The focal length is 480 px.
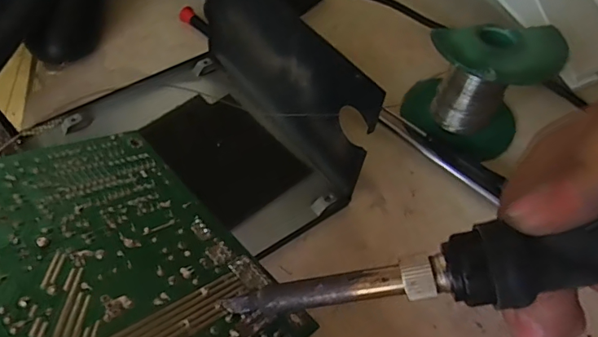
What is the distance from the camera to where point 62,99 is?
0.302 metres

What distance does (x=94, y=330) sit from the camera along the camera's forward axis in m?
0.125

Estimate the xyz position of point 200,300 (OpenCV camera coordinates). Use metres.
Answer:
(-0.030, 0.041, 0.146)

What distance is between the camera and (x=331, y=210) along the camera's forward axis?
0.874 ft

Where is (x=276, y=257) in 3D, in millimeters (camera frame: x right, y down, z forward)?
(-12, 46, 249)

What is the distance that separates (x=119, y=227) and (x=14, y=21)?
0.199 meters

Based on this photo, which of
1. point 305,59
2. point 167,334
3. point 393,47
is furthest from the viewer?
point 393,47

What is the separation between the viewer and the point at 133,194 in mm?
168

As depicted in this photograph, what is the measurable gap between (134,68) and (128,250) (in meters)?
0.208

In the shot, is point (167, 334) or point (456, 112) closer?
point (167, 334)

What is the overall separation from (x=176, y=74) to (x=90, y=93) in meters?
0.058

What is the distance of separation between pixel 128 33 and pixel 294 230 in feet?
0.658

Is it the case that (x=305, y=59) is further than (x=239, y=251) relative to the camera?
Yes

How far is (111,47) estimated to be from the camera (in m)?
0.335

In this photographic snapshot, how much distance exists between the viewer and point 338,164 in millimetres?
264

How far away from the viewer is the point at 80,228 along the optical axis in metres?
0.147

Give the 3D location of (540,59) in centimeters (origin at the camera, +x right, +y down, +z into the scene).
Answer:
(12.2, -5.5, 25.3)

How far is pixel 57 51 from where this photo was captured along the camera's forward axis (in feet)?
1.026

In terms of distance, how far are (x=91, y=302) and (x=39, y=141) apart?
0.611 feet

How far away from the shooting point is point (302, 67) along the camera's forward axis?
9.86 inches

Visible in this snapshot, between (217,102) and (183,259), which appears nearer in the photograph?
(183,259)

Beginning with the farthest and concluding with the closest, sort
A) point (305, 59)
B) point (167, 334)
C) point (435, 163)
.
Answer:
point (435, 163) → point (305, 59) → point (167, 334)
